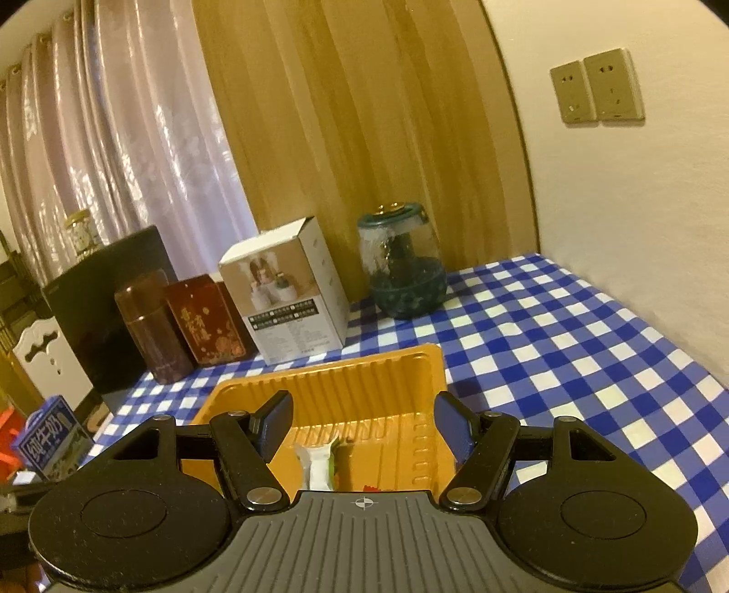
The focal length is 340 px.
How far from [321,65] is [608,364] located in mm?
597

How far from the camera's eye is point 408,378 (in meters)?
0.34

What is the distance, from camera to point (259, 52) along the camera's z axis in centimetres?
42.8

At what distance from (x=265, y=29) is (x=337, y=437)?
0.63 meters

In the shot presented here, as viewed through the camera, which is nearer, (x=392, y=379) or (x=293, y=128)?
(x=392, y=379)

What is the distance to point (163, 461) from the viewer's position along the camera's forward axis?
61 mm

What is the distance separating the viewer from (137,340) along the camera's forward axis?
0.52 metres

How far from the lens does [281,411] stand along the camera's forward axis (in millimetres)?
116

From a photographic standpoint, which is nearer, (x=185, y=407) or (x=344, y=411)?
(x=344, y=411)

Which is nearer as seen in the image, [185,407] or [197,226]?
[185,407]

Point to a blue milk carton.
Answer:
[50,438]

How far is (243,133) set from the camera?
494 millimetres

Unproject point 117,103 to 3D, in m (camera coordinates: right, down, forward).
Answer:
(-1.160, -0.998, 1.050)

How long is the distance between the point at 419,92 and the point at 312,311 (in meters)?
0.41

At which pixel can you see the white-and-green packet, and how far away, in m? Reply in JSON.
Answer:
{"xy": [317, 465], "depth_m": 0.288}

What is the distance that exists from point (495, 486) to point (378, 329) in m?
0.47

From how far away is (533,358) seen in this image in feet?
1.18

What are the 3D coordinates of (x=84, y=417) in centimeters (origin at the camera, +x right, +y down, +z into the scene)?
(-127.2, 46.1, 111.3)

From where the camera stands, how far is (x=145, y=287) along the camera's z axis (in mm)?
504
